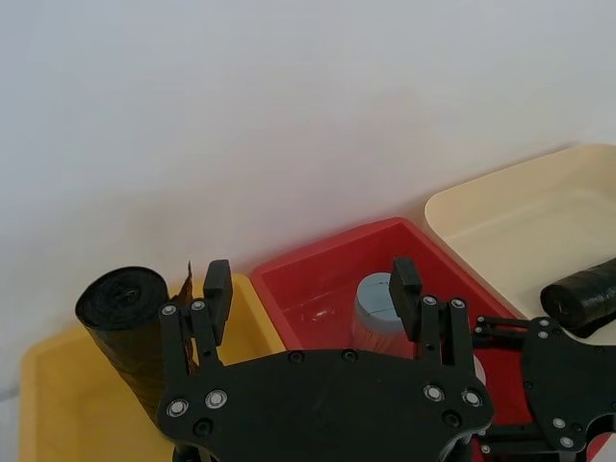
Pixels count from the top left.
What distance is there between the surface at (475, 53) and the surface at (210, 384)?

386 mm

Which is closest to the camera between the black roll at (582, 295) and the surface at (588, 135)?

the black roll at (582, 295)

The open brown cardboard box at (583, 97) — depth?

I can't spot any open brown cardboard box.

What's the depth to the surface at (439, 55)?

345 mm

